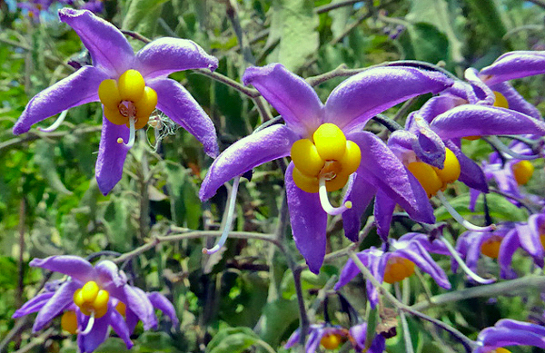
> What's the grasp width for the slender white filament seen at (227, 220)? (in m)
0.001 m
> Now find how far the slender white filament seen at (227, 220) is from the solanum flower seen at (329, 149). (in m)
0.017 m
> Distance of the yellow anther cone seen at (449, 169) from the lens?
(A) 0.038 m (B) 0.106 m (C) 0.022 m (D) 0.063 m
B
